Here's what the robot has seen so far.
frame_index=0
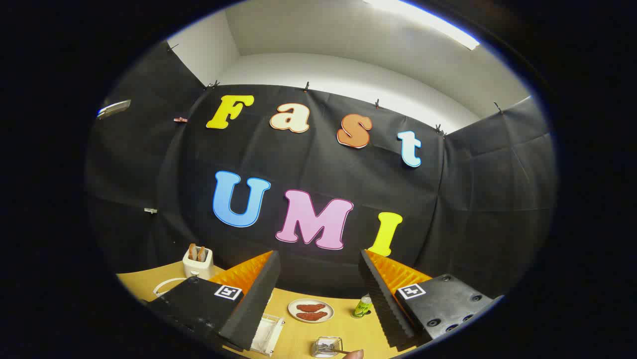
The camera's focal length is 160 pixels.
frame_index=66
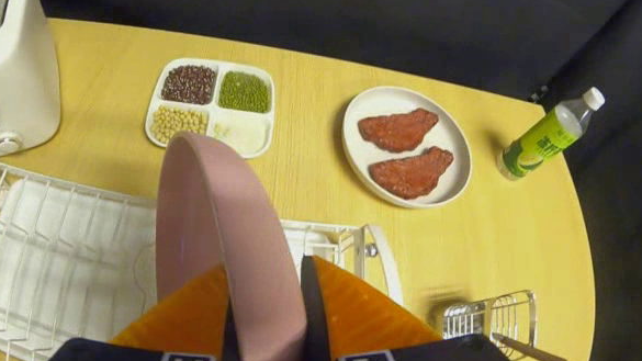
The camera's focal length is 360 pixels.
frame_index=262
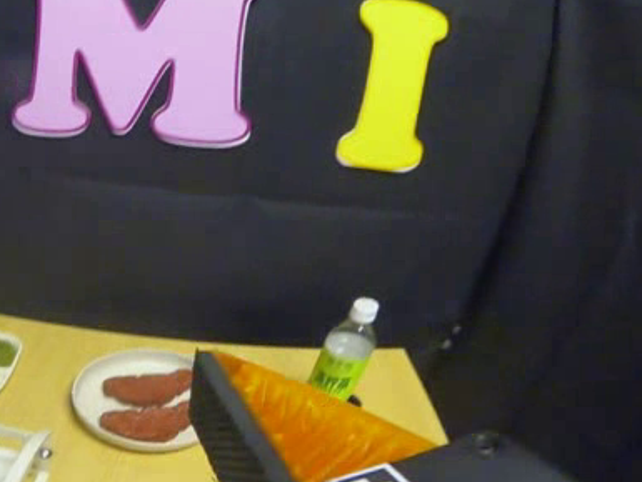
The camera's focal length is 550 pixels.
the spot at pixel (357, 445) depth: 11.2 centimeters
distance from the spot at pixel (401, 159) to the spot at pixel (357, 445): 82.2 centimeters
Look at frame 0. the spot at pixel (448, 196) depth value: 82.4 centimeters
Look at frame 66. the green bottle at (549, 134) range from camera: 43.2 centimeters
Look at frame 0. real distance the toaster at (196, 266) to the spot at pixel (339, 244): 68.7 centimeters
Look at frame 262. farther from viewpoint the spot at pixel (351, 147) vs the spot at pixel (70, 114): The spot at pixel (351, 147)
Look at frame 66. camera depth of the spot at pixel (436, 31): 59.4 centimeters
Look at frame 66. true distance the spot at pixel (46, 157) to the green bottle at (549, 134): 64.6 centimeters
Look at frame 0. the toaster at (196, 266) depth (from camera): 41.3 centimeters
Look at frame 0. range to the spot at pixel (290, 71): 110.3 centimeters
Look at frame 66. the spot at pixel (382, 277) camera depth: 39.3 centimeters
